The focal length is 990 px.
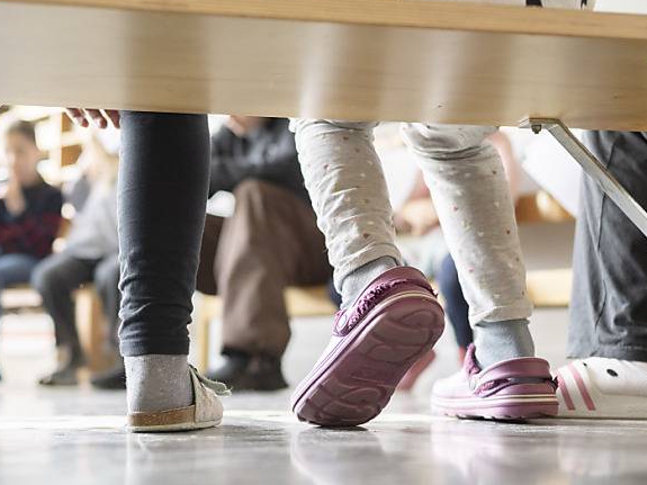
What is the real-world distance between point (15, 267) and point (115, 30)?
317cm

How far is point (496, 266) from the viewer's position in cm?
107

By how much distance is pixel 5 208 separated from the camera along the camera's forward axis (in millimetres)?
3873

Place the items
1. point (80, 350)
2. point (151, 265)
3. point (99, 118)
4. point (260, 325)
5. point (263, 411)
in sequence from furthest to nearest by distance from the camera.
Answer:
point (80, 350)
point (260, 325)
point (263, 411)
point (99, 118)
point (151, 265)

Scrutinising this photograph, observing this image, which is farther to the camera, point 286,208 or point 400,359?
point 286,208

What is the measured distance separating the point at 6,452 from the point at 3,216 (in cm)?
334

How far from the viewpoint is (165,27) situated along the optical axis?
2.39ft

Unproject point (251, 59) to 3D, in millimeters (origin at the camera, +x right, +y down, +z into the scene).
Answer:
(-58, -148, 798)

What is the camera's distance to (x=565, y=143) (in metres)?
1.01

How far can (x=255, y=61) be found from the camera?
0.80 meters

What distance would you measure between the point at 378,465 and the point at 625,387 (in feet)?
2.12

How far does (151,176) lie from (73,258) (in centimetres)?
271

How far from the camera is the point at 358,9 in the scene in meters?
0.72

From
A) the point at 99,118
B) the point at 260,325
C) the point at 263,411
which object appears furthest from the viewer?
the point at 260,325

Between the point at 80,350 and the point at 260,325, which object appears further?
the point at 80,350

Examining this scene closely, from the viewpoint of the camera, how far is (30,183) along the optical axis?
389 cm

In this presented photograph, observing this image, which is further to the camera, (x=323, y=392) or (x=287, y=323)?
(x=287, y=323)

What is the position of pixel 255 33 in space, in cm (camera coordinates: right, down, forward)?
(-5, -16, 74)

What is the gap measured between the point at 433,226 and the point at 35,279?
4.94 ft

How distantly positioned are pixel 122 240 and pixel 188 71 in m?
0.18

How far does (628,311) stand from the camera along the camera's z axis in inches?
47.8

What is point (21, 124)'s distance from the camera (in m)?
4.07

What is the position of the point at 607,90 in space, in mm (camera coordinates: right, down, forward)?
(256, -137, 898)
